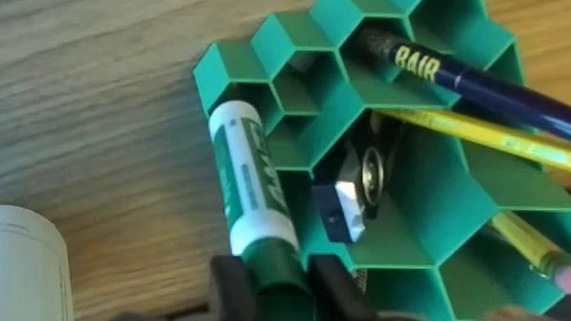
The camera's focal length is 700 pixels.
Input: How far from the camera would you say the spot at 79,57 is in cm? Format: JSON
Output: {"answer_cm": 28.1}
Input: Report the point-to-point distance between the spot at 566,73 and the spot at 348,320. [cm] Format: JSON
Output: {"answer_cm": 22.7}
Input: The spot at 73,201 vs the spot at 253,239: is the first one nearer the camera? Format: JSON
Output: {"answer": false}
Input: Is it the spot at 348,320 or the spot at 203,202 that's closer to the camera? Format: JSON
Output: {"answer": "spot at 348,320"}
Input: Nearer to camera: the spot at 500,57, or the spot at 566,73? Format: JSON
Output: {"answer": "spot at 500,57"}
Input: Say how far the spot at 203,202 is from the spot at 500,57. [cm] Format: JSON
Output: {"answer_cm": 13.7}
